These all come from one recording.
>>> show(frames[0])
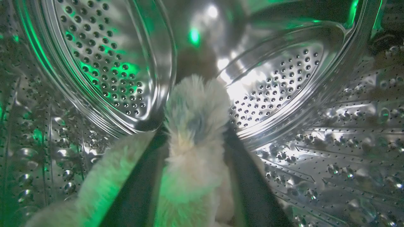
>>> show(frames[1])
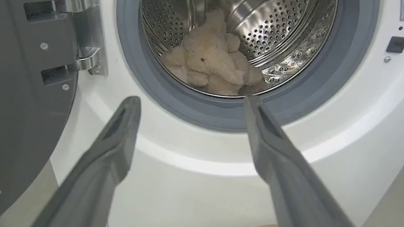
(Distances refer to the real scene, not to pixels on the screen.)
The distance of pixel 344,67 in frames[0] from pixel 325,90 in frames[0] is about 5.1 cm.
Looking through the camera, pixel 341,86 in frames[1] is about 37.8 cm away.
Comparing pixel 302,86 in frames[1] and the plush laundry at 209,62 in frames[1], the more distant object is the plush laundry at 209,62 in frames[1].
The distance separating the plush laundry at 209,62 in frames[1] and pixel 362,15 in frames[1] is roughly 31.6 cm.
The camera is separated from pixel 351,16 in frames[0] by 23.7 cm.
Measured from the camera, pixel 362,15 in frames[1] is 31.3 cm away.
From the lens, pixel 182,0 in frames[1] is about 60.9 cm away.
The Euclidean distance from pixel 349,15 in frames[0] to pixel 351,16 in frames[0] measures 0.3 cm.
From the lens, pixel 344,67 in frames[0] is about 26.1 cm away.
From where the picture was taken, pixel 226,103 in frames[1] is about 47.0 cm away.
